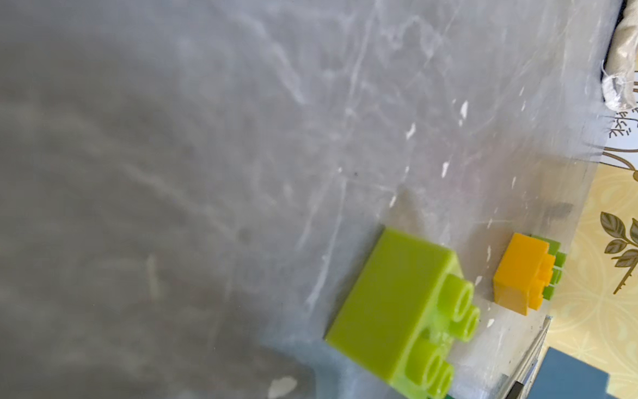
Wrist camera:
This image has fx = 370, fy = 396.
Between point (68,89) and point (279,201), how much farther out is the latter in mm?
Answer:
Close to 25 mm.
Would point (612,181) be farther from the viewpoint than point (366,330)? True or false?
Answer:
True.
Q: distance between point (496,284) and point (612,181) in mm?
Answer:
About 499 mm.
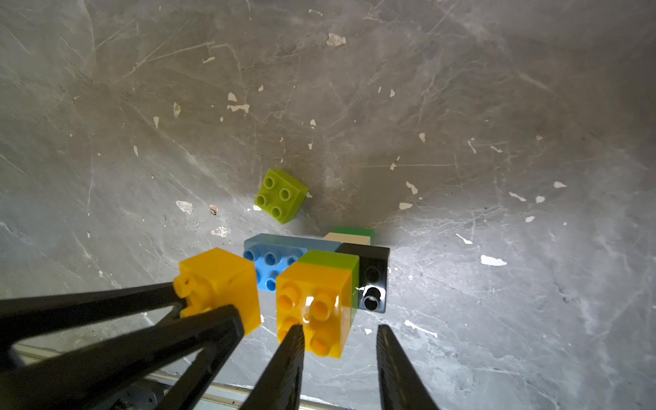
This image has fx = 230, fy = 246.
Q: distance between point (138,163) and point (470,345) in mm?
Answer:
About 361 mm.
